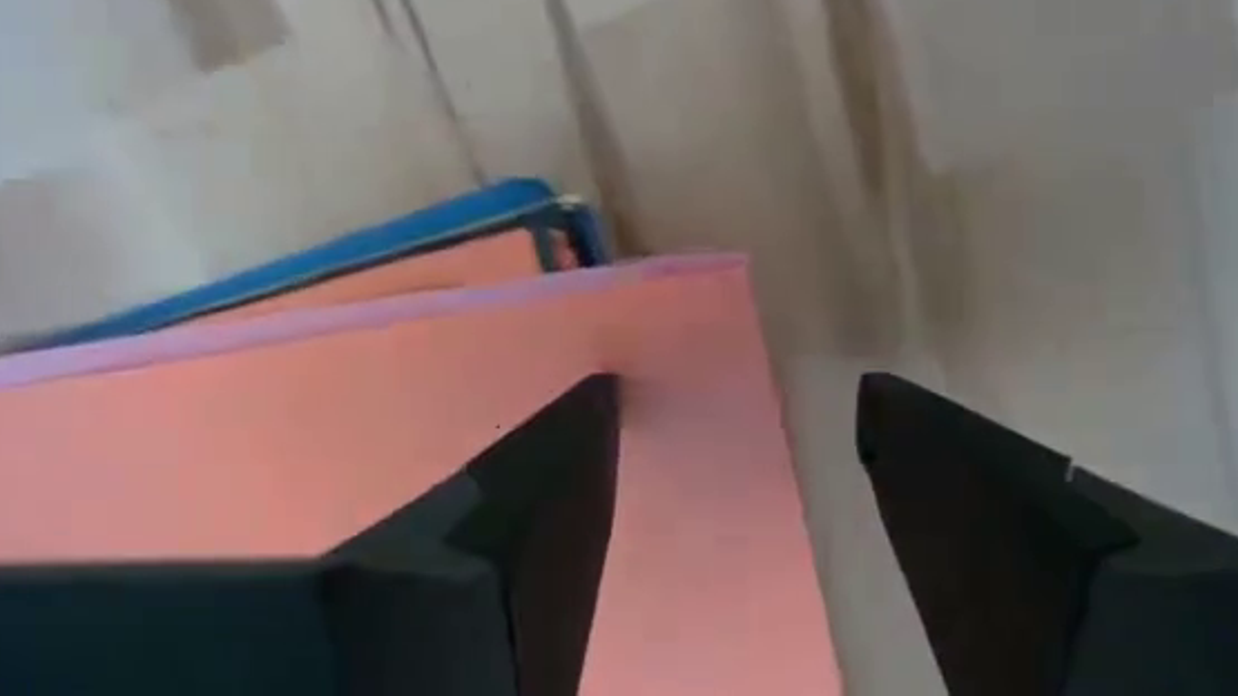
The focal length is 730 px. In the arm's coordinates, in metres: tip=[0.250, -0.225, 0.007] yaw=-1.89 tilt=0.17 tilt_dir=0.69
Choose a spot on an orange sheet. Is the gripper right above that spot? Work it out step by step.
Orange sheet: pixel (300, 449)
Going straight down, the gripper lands at: (750, 401)
Error right in the image ~ -0.076 m
Error up in the image ~ -0.012 m
Image right, in the arm's axes = (cos(yaw), sin(yaw)) = (cos(-1.89), sin(-1.89)) = (-0.314, -0.949)
Image up, in the arm's axes = (-sin(yaw), cos(yaw)) = (0.949, -0.314)
Move = error right * image right + error up * image up = -0.076 * (-0.314, -0.949) + (-0.012) * (0.949, -0.314) = (0.012, 0.076) m
Target = tip + move = (0.250, -0.225) + (0.012, 0.076) = (0.262, -0.149) m
Length of the move = sqrt(0.012**2 + 0.076**2) = 0.077 m
Lined up (within 0.02 m)? 0.077 >= 0.02, so no
